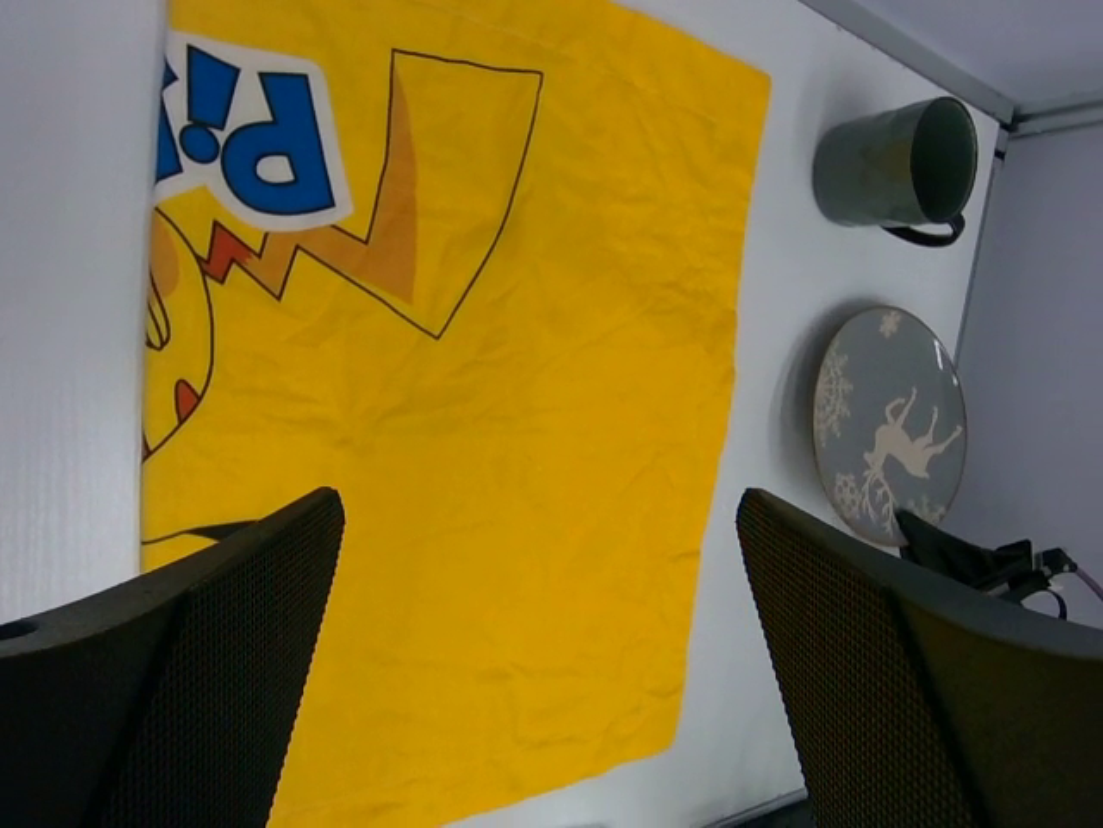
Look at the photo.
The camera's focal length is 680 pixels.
### Hey, could you tell me where the glossy dark handled mug sits relative to the gripper camera? Give me x, y, z in cm, with the axes defined as x right, y down, z forward.
(25.3, -18.0, 49.0)

